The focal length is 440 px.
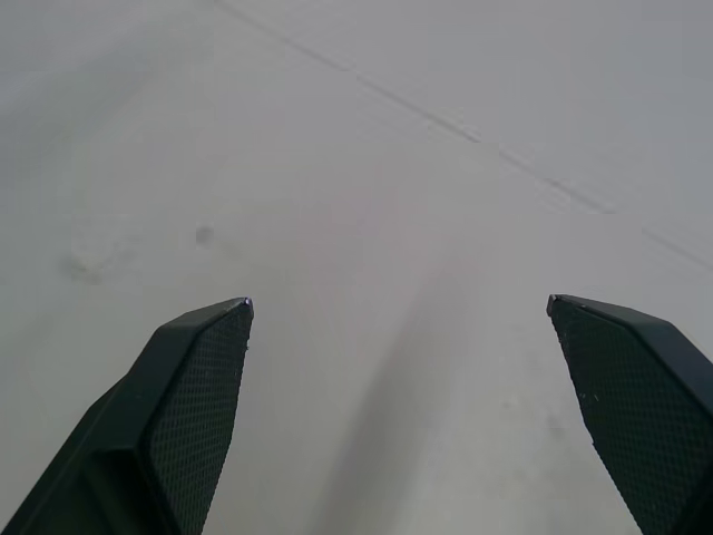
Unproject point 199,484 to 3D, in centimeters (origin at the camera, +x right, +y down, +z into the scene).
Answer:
(-2.5, 3.5, 7.0)

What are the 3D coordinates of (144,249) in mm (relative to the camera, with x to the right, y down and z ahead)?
(-84, -6, 175)

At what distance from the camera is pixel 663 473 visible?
6.4 cm

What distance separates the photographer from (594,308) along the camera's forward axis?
0.280 feet

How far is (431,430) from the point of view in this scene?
0.531ft

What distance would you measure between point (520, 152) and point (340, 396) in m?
0.18

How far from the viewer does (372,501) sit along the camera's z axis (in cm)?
14.6

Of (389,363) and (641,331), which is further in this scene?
(389,363)

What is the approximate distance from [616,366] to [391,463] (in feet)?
0.32

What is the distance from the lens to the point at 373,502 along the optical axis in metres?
0.15

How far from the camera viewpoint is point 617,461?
0.07 metres

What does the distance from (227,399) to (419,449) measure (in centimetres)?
9.5

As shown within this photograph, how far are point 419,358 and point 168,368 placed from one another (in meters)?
0.12

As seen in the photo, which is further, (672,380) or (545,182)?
(545,182)

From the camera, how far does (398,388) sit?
16.8 centimetres

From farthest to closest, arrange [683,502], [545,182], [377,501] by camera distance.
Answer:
[545,182] → [377,501] → [683,502]

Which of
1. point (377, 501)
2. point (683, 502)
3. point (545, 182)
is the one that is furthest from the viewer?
point (545, 182)

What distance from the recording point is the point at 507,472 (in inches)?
6.09

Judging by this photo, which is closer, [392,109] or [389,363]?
[389,363]

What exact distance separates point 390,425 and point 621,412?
0.10 metres

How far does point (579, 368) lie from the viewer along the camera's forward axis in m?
0.09

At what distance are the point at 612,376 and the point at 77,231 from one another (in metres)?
0.18

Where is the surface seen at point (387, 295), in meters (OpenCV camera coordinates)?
(0.013, 0.013, 0.186)
